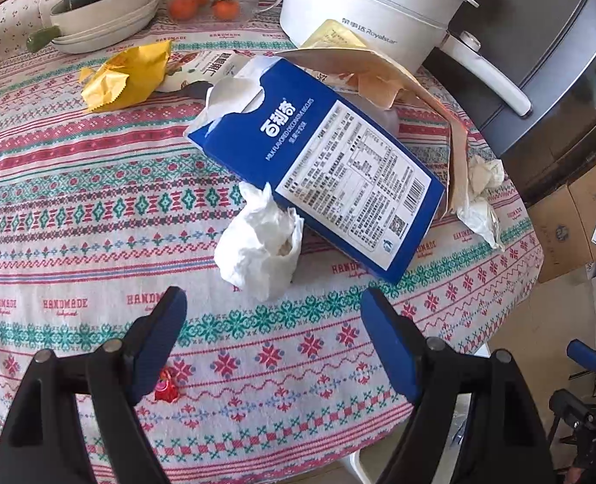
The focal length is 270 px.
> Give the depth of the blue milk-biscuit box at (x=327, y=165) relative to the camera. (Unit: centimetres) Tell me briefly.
I'd say 15.7 centimeters.
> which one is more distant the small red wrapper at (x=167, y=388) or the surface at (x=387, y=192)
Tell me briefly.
It's the surface at (x=387, y=192).
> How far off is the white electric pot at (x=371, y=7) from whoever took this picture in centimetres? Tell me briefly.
Its depth is about 17.9 centimeters.
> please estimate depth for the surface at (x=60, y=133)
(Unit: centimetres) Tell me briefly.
Around 15.6 centimeters.
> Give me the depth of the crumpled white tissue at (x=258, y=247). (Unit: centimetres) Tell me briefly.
Depth: 13.3 centimeters.
